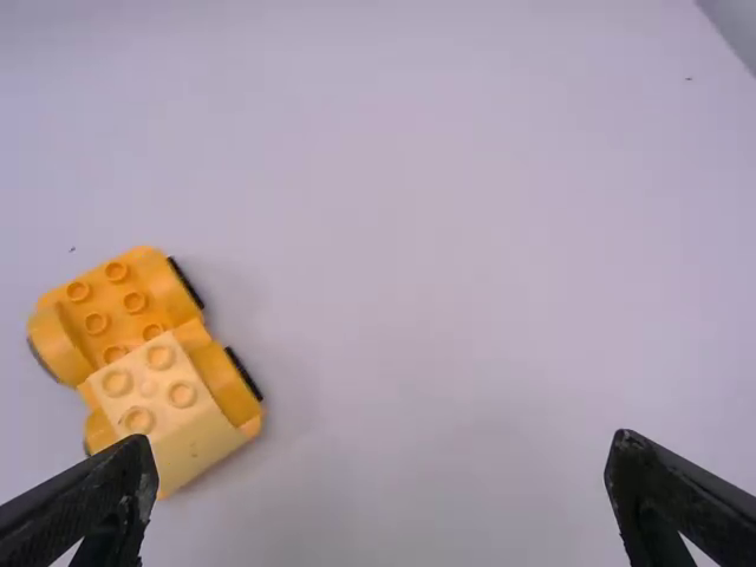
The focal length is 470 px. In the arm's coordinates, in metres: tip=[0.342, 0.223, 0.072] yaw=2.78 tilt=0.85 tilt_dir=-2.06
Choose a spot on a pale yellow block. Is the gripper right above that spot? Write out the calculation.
Pale yellow block: at (154, 395)
Spot straight below the gripper: (347, 468)
Error right in the image ~ -0.070 m
Error up in the image ~ 0.022 m
Image right, in the arm's axes = (cos(yaw), sin(yaw)) = (cos(2.78), sin(2.78)) = (-0.935, 0.354)
Image up, in the arm's axes = (-sin(yaw), cos(yaw)) = (-0.354, -0.935)
Move = error right * image right + error up * image up = -0.070 * (-0.935, 0.354) + 0.022 * (-0.354, -0.935) = (0.058, -0.045) m
New position = tip + move = (0.342, 0.223) + (0.058, -0.045) = (0.400, 0.178) m
Distance to move = sqrt(0.058**2 + (-0.045)**2) = 0.073 m
Lined up (within 0.02 m)? 0.073 >= 0.02, so no
